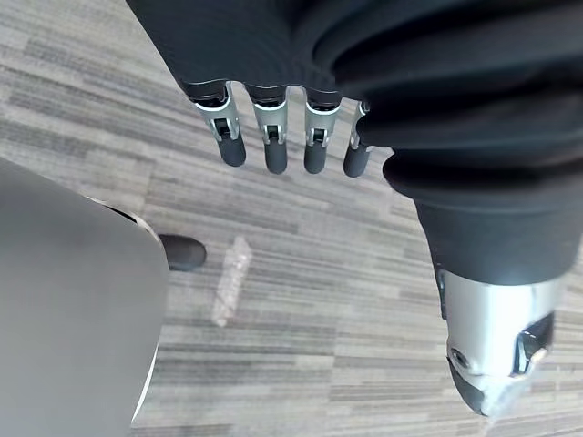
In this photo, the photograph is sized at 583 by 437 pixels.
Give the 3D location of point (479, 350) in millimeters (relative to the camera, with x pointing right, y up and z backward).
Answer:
(86, -59, -131)

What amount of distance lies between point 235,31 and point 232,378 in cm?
59.9

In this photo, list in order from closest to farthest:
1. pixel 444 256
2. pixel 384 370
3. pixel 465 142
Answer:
pixel 465 142, pixel 444 256, pixel 384 370

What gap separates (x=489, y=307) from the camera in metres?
0.103

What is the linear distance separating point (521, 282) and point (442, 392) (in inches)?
31.01

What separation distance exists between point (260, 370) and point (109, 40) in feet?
2.319

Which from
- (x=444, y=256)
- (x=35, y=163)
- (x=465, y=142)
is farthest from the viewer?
(x=35, y=163)

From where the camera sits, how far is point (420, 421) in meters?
0.673

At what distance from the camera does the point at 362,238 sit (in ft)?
2.157

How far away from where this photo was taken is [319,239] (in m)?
0.622

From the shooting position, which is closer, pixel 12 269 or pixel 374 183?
pixel 12 269

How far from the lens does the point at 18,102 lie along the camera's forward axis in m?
0.466

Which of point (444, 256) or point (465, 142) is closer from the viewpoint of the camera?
point (465, 142)

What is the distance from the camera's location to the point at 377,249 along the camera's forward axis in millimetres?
669

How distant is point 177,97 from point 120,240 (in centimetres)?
50.2

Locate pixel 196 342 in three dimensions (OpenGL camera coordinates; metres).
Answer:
(-0.196, -0.222, -0.527)

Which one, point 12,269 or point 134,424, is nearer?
point 12,269

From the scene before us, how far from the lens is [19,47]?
474 millimetres

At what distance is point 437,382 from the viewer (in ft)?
2.286

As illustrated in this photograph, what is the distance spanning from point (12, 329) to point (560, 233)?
0.586ft

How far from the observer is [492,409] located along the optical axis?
148 millimetres

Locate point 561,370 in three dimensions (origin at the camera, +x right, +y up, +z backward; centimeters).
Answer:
(82.5, -45.1, -85.3)

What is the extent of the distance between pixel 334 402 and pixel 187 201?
1.748ft
